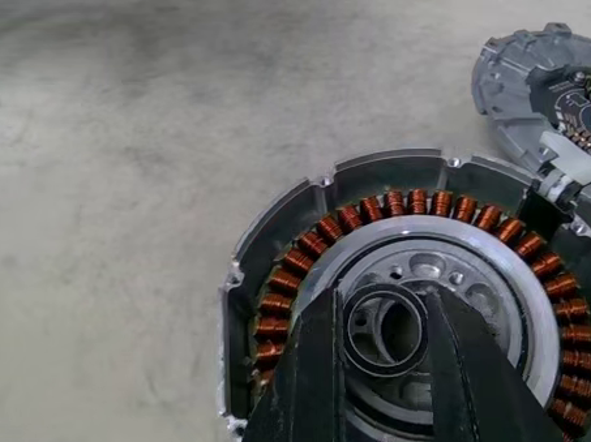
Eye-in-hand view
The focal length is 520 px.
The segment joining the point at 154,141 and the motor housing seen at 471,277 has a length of 4.7 in.
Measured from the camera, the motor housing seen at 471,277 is 4.3 in away.
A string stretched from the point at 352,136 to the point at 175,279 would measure 3.0 in.
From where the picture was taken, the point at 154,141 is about 7.2 in away.
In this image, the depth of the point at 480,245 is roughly 4.3 in.
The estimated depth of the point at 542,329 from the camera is 4.3 in.
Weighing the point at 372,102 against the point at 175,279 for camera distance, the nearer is the point at 175,279.
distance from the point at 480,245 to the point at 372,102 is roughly 3.5 in
